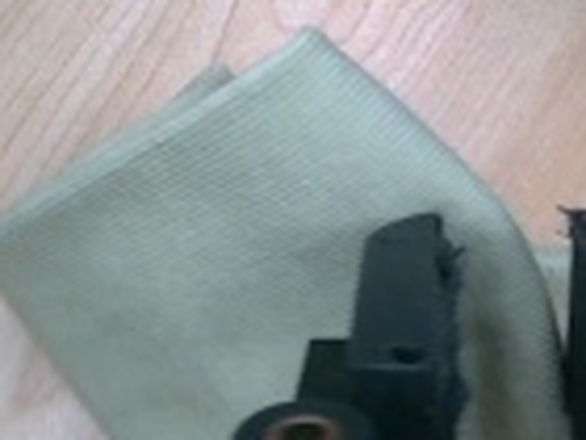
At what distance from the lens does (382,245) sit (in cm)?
9.4

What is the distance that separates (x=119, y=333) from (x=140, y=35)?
74mm

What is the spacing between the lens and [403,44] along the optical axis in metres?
0.164

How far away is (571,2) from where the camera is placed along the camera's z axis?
0.549 ft

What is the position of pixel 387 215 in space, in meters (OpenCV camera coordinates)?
(0.010, 0.000, 0.098)

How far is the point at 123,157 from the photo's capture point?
3.85 inches

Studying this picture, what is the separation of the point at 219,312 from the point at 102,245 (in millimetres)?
14

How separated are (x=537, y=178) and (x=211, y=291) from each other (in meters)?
0.079

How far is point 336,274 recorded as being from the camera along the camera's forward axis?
0.100 m

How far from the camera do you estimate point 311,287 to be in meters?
0.100

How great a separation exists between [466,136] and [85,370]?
8.1 centimetres

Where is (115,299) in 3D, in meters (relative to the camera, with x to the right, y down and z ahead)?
(-0.019, 0.009, 0.102)

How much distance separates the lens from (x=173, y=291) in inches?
3.98

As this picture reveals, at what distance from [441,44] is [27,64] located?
72 millimetres

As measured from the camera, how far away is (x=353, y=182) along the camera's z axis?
0.098m

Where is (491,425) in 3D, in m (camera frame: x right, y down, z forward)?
(0.023, 0.023, 0.101)

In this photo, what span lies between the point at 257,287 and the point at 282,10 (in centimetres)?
7.9

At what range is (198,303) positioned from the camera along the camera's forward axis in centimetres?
10.1
